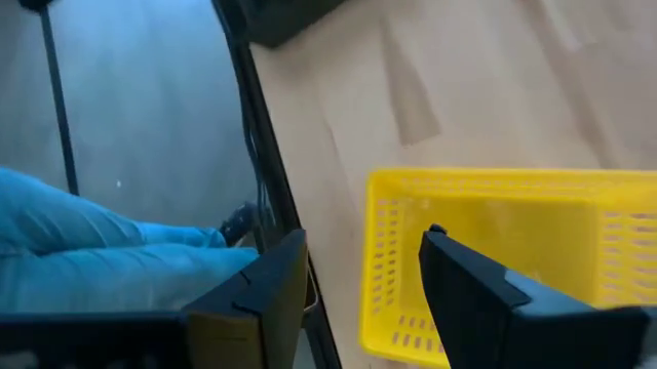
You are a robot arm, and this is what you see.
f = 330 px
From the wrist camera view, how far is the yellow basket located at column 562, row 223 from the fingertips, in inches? 7.0 in
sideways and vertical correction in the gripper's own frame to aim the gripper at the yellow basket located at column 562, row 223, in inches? right: 5.5 in / down: 1.7 in
